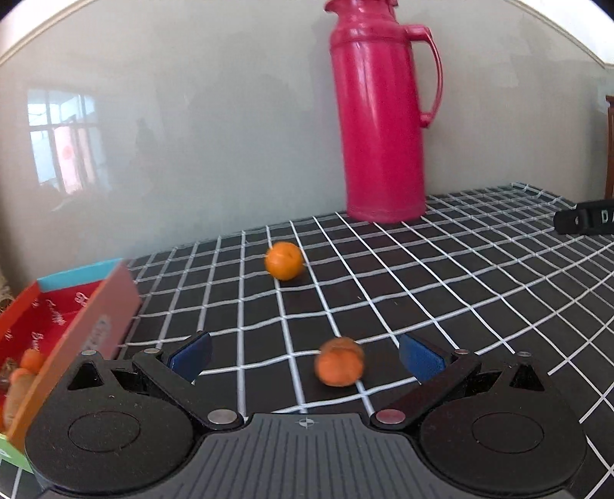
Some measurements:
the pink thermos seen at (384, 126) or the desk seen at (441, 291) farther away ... the pink thermos
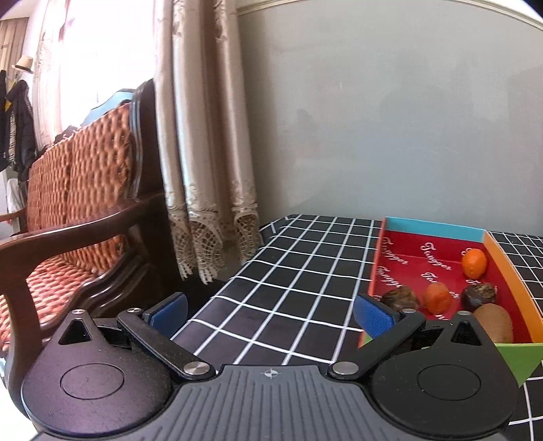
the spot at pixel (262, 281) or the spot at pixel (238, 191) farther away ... the spot at pixel (238, 191)
